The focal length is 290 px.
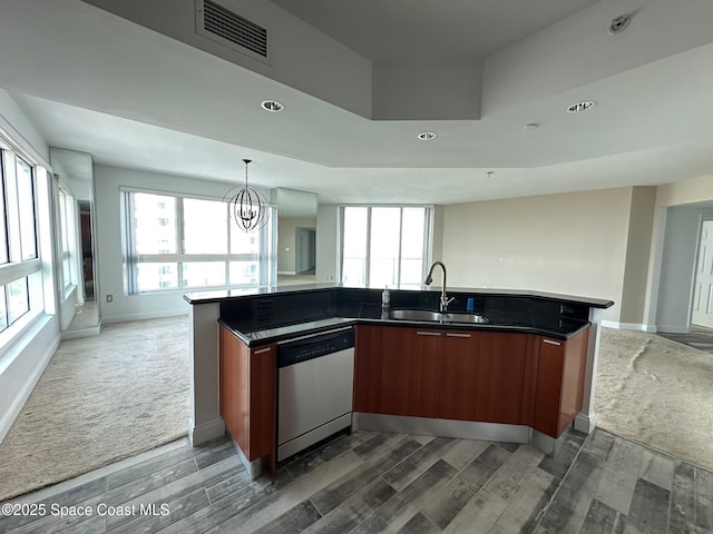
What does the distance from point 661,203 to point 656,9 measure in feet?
18.1

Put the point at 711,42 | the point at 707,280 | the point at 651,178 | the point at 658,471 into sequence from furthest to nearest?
1. the point at 707,280
2. the point at 651,178
3. the point at 658,471
4. the point at 711,42

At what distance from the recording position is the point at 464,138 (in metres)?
2.22

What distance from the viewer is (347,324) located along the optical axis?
2.08m

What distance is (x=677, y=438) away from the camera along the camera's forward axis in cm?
227

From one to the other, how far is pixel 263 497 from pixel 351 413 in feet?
2.50

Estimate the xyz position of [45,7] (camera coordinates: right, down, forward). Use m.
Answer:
(-1.16, -0.97, 1.08)

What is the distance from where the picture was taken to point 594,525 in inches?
60.1

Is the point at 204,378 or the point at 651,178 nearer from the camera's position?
the point at 204,378

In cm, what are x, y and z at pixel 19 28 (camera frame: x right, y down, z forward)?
(-137, -97, 118)

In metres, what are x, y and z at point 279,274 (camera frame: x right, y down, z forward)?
(-1.77, 0.17, 6.65)

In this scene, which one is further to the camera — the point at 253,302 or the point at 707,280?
the point at 707,280

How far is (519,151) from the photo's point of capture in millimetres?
2467

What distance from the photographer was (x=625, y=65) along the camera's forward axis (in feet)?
4.30

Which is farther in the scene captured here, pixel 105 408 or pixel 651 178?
pixel 651 178

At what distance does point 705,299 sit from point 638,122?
6342mm

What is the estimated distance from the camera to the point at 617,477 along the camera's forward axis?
186 centimetres

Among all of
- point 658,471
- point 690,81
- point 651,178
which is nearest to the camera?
point 690,81

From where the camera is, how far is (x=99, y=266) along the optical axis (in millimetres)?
4715

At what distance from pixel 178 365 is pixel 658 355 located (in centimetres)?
625

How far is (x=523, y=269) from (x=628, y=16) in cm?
604

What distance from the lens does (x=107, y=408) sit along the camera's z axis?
245cm

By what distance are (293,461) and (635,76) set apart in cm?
283
